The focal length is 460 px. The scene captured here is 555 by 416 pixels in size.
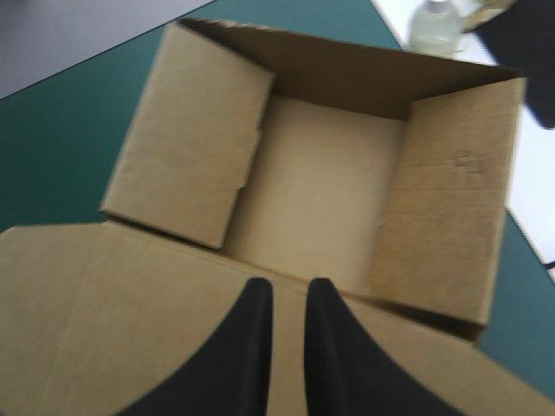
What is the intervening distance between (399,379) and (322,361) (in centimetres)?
1.6

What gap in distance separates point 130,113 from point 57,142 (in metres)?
0.094

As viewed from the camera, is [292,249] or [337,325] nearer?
[337,325]

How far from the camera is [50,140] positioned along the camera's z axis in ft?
1.772

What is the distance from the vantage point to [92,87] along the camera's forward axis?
549mm

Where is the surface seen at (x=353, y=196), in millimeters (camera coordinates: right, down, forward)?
(72, -11, 432)

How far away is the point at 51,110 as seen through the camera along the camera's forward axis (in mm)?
553

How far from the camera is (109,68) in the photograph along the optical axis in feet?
1.810

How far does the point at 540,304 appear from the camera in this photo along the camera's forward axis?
1.243 feet

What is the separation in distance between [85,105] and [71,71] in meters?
0.057

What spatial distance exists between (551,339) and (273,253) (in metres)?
0.238

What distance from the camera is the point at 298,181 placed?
0.448 m

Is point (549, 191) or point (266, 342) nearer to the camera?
point (266, 342)

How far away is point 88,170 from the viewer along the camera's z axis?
51.7cm

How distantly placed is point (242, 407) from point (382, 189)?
37.9 cm

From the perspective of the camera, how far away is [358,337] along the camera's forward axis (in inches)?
3.53

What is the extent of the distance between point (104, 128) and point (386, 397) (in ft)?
1.706

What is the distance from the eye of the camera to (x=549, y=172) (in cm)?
46.4

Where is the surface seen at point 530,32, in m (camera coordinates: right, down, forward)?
(0.286, -0.198, 0.513)

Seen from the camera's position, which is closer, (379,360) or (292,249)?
(379,360)

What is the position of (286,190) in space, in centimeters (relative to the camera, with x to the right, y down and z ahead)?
(0.9, -1.7, 44.8)
